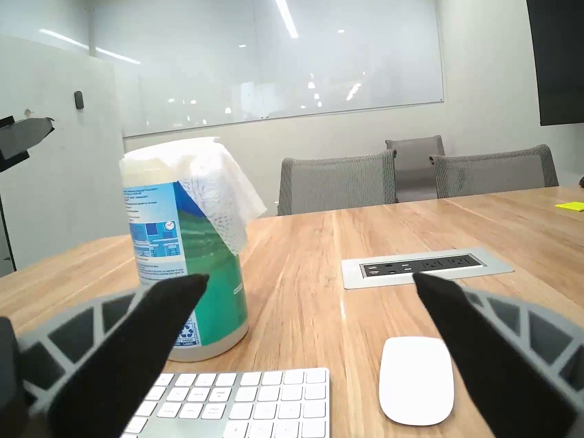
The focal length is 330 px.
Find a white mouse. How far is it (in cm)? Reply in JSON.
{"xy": [416, 382], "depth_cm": 24.6}
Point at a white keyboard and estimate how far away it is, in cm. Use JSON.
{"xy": [229, 429], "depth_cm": 22.3}
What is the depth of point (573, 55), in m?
0.99
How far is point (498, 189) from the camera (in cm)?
110.2
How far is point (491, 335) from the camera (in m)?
0.07
